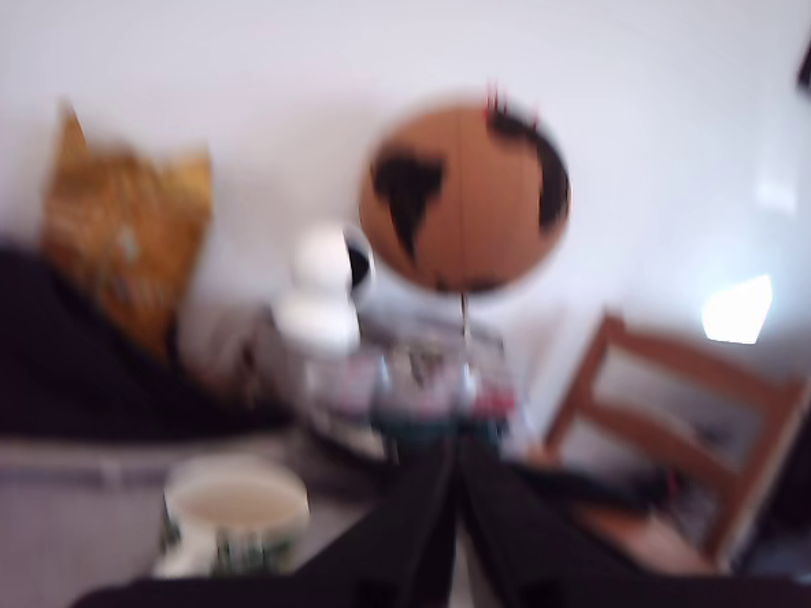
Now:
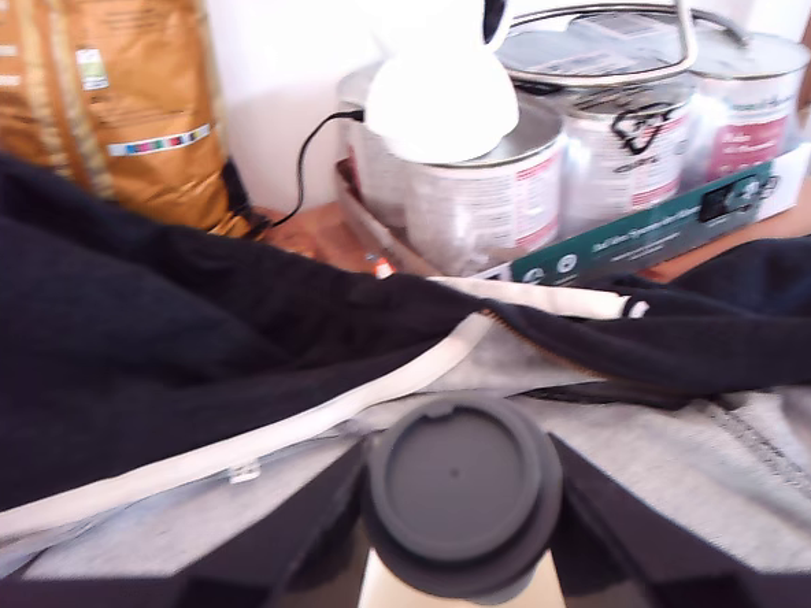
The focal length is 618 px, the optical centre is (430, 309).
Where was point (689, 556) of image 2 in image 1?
on the gripper
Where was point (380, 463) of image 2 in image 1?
moved
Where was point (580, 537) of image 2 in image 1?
on the gripper
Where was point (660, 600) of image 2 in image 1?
on the gripper
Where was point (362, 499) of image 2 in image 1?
on the gripper
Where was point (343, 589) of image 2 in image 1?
on the gripper
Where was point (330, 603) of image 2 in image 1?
on the gripper
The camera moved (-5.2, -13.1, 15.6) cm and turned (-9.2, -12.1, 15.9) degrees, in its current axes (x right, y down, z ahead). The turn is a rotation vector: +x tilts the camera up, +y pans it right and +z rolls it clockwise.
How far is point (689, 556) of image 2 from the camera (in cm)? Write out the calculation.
Match in image 1: it moves with the camera, so can't triangulate
Depth ~ 8.2 cm
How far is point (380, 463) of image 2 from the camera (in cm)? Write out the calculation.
Match in image 1: it moved, so can't triangulate
Depth ~ 10.4 cm
